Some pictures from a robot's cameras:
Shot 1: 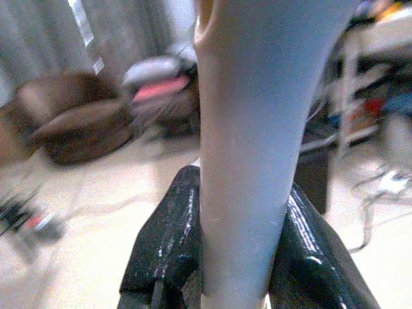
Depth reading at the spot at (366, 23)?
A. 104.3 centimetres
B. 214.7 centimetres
A. 104.3 centimetres
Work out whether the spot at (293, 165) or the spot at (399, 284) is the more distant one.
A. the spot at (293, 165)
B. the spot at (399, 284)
B. the spot at (399, 284)
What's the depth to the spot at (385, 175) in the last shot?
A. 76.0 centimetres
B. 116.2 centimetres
B. 116.2 centimetres
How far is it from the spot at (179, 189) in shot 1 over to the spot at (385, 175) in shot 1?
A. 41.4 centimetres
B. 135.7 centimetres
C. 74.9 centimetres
B. 135.7 centimetres
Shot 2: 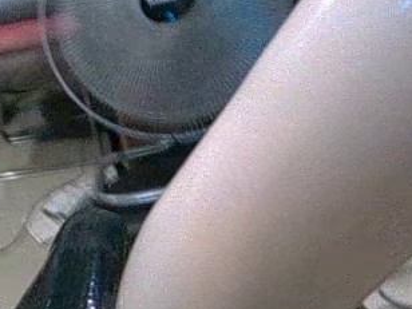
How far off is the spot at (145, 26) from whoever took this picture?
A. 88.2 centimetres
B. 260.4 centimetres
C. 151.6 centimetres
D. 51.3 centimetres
A. 88.2 centimetres
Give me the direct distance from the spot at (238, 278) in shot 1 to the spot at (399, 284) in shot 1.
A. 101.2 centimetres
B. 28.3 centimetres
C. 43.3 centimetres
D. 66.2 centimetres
A. 101.2 centimetres
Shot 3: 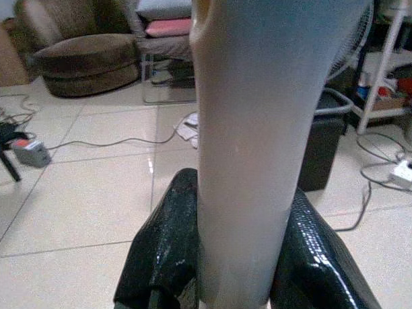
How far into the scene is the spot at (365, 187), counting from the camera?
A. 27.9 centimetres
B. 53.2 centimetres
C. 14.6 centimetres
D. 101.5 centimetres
D. 101.5 centimetres
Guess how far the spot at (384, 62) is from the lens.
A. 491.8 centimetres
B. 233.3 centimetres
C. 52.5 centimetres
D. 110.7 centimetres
D. 110.7 centimetres
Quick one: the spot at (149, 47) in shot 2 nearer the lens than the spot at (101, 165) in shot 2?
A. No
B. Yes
B. Yes
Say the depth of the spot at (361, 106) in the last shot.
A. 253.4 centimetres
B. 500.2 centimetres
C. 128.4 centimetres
C. 128.4 centimetres
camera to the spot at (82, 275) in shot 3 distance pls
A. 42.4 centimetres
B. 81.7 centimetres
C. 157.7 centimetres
B. 81.7 centimetres
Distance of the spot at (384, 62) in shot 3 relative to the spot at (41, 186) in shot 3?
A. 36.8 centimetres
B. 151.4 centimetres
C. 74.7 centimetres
B. 151.4 centimetres
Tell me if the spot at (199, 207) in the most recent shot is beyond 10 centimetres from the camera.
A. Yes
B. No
B. No
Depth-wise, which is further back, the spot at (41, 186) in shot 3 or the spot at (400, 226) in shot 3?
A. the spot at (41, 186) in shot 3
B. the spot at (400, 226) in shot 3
A. the spot at (41, 186) in shot 3
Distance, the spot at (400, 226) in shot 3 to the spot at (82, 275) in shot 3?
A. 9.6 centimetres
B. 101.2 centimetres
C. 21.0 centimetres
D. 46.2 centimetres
B. 101.2 centimetres
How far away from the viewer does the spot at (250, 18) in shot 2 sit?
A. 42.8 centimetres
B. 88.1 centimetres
B. 88.1 centimetres
